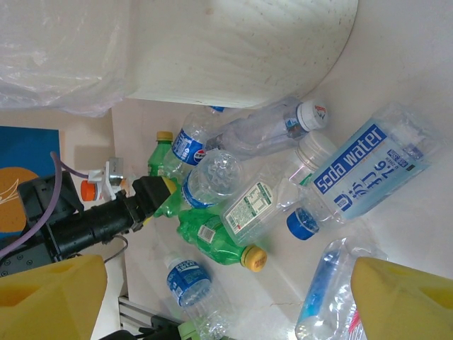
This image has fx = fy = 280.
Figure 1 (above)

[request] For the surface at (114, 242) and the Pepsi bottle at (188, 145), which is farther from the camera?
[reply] the surface at (114, 242)
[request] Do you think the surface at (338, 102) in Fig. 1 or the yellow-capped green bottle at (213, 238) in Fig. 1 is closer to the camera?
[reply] the surface at (338, 102) in Fig. 1
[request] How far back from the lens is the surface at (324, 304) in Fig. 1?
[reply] 28.9 cm
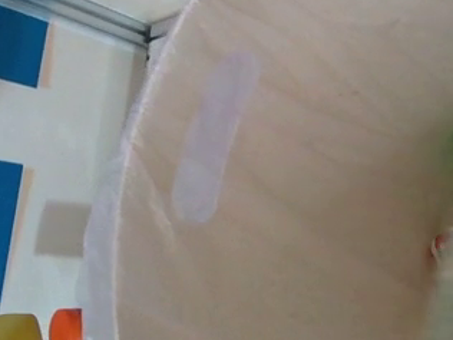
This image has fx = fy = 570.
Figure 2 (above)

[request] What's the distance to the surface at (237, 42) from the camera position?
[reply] 26.1 cm
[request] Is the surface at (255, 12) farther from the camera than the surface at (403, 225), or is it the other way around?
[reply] the surface at (403, 225)
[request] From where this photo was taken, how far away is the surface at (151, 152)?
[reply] 25.9 cm
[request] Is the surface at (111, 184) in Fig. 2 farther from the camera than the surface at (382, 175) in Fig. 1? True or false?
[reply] true
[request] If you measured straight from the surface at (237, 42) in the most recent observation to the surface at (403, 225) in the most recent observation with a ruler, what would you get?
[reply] 18.0 cm
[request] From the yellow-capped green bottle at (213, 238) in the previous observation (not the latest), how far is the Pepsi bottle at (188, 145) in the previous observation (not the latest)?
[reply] 14.6 cm
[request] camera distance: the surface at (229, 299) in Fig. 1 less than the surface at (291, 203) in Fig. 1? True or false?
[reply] false
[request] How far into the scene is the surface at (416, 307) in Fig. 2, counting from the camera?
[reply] 36.7 cm
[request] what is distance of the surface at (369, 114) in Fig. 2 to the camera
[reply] 32.3 cm
